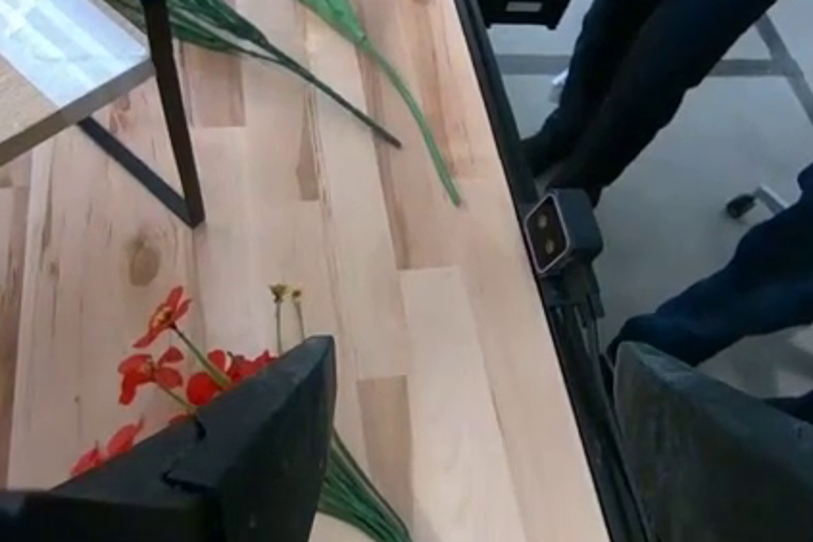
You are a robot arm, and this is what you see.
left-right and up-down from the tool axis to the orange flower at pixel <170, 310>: left 0.142 metres / down 0.074 metres
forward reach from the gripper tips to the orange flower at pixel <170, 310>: 0.190 metres
